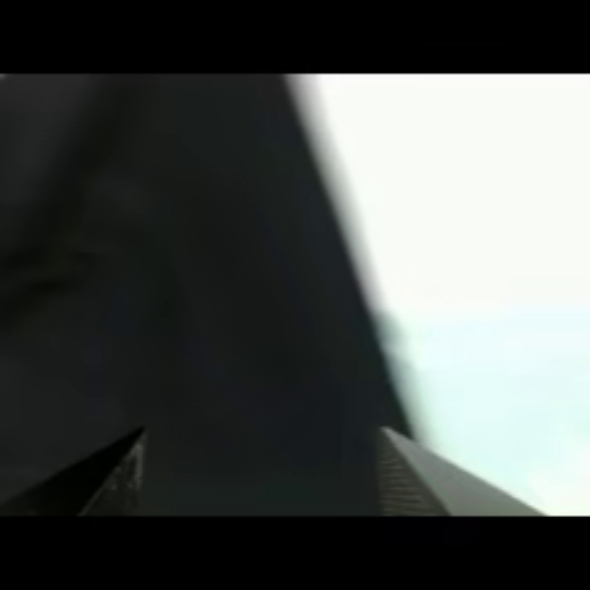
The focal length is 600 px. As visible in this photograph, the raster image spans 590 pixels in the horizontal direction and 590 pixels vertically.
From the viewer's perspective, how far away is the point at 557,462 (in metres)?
0.281

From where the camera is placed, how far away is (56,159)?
0.968 ft

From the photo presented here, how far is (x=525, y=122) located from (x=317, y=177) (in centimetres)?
8.9

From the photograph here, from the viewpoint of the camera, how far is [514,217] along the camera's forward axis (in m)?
0.253

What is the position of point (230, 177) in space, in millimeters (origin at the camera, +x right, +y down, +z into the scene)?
(-12, -71, 286)

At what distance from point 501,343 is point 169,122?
0.185 metres

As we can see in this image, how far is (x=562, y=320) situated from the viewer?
0.258 m

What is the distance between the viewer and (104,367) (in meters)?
0.302

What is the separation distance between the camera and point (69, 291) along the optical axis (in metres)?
0.304

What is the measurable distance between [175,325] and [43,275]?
7.2 centimetres

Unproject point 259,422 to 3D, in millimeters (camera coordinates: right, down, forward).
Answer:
(2, 47, 295)

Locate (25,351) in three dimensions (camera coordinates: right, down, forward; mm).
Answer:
(-117, 12, 307)

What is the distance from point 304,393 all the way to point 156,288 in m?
0.090

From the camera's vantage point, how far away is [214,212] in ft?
0.948

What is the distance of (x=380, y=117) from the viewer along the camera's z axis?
0.266m

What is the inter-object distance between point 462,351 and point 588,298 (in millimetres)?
57

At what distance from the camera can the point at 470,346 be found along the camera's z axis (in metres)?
0.281

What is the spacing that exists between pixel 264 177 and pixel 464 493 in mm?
184
